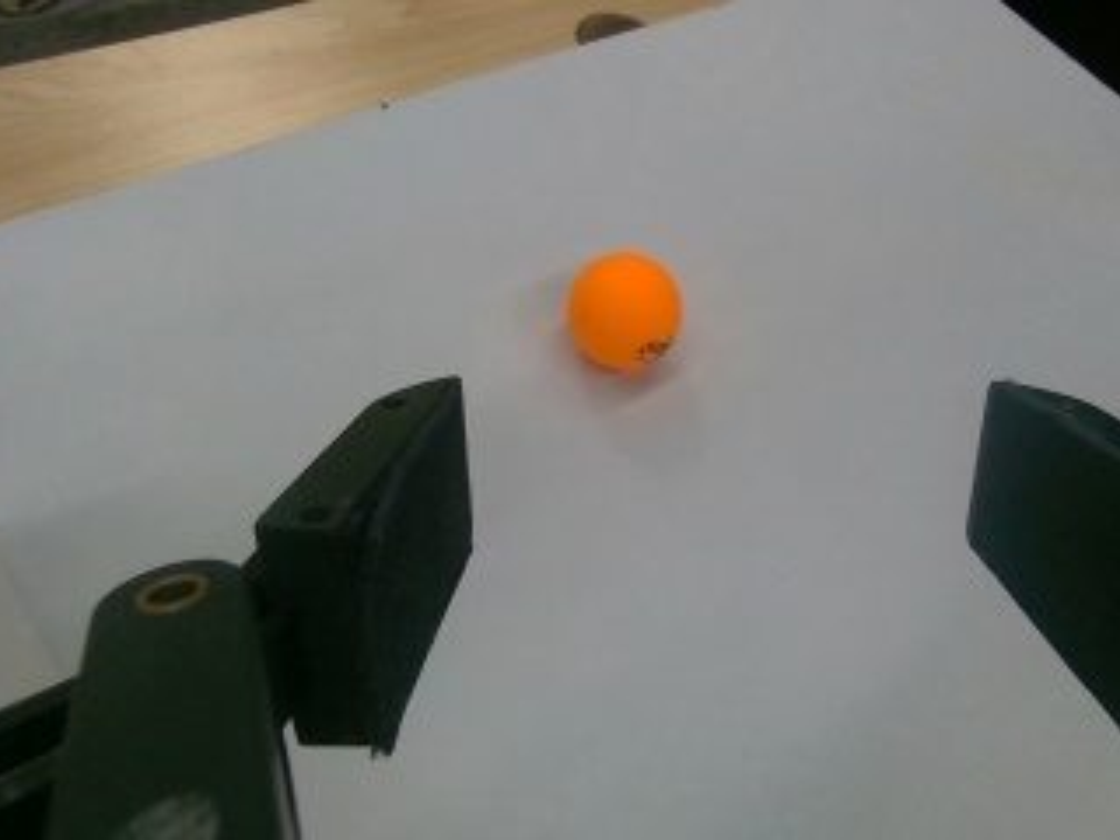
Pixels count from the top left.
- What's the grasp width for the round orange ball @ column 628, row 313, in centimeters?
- 4.0 centimeters
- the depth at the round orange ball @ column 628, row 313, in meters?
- 0.252 meters
